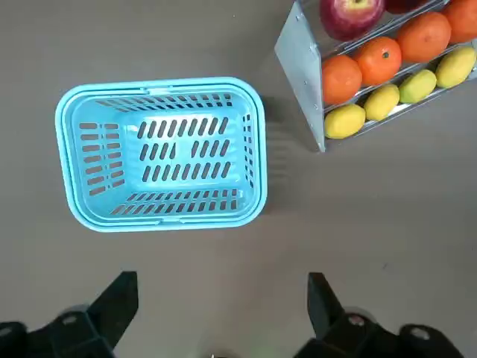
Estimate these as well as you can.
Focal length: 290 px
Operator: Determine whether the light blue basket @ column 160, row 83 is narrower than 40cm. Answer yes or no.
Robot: yes
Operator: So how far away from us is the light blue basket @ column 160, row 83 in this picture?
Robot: 43.3cm
